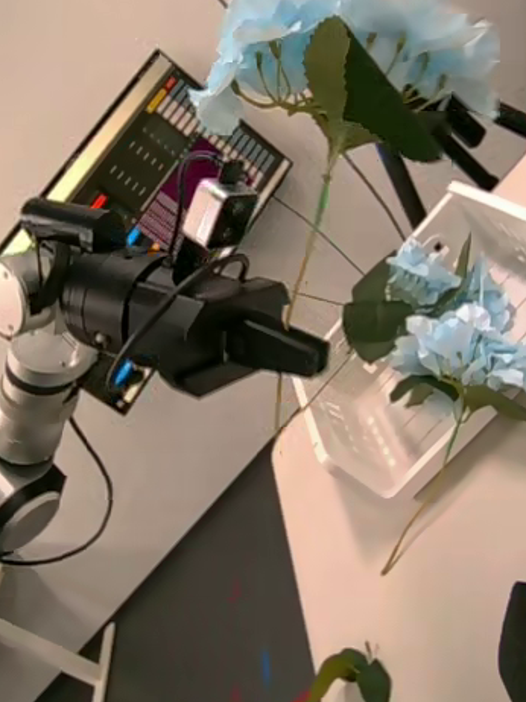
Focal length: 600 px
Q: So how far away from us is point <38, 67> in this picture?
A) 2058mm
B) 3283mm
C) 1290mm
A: A
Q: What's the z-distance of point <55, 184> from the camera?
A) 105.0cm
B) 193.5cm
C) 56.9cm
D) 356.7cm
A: B
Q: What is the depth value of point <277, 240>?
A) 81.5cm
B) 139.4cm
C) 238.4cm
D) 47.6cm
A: C
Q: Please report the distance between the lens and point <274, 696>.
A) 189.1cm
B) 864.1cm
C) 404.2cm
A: A
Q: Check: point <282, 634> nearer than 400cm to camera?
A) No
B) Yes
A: B
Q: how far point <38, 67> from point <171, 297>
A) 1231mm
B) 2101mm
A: B
